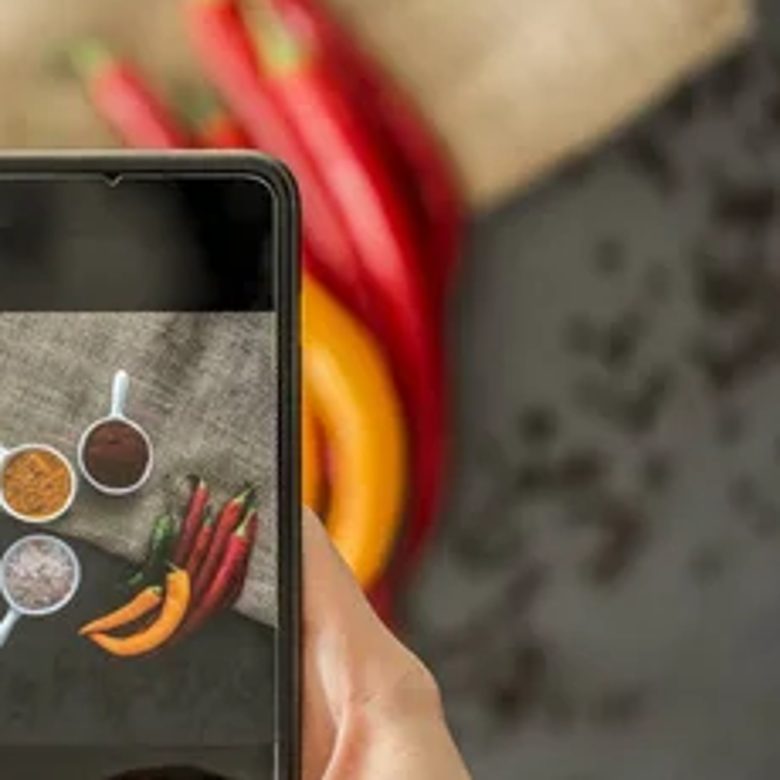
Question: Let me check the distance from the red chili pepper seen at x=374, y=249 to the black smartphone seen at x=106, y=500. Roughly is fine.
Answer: I'd say 17 centimetres.

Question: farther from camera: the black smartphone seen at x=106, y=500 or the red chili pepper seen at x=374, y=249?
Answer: The red chili pepper sits farther back.

